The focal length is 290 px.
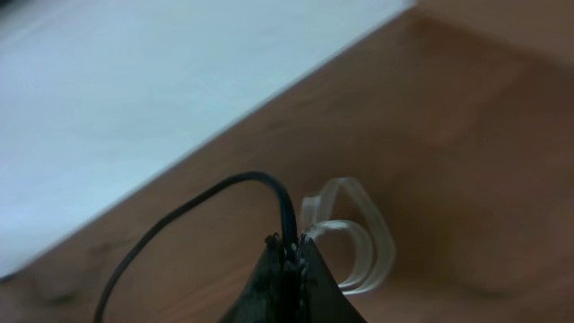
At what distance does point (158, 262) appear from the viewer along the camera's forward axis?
1.805 ft

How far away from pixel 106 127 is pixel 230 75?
267 millimetres

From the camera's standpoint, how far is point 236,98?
663 mm

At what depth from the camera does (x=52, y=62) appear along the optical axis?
0.461 metres

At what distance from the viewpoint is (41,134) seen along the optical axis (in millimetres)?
516

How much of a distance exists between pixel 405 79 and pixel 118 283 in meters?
0.699

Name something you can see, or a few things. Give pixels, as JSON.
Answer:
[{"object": "black cable", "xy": [187, 207]}]

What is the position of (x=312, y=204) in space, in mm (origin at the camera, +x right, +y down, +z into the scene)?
(50, 77, 511)

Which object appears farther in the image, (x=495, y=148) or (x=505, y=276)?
(x=495, y=148)

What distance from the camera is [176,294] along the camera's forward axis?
0.499 meters

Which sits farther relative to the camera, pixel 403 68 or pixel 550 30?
pixel 403 68

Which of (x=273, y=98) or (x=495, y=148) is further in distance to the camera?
(x=273, y=98)

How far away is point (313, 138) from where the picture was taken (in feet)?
1.955

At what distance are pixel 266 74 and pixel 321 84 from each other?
0.130m

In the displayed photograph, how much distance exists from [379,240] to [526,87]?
37.5 centimetres

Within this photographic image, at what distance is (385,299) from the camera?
15.42 inches

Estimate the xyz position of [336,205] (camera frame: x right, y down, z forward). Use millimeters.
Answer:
(89, 76, 494)

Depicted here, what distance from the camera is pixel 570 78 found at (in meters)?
0.481
